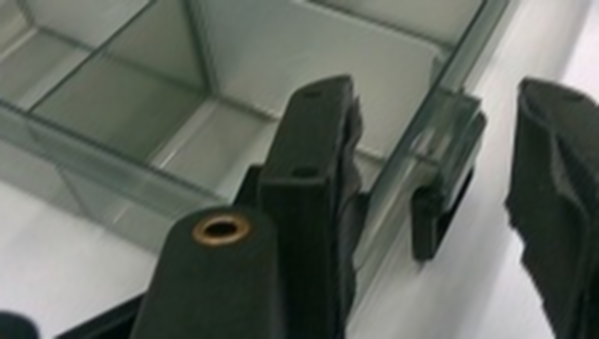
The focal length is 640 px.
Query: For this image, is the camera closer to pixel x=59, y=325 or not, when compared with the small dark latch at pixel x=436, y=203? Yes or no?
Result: no
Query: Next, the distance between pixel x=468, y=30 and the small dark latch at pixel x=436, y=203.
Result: 3.6 centimetres
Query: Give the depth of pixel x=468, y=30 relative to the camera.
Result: 12.6 centimetres
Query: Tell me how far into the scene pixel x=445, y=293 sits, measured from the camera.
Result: 13.8 centimetres
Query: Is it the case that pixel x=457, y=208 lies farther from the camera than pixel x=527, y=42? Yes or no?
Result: no
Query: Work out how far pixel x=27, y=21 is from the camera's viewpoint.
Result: 19.7 centimetres
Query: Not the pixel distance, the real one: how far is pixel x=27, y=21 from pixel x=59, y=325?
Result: 9.8 centimetres
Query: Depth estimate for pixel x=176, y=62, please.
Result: 15.7 centimetres
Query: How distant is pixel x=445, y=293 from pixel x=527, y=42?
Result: 9.0 centimetres
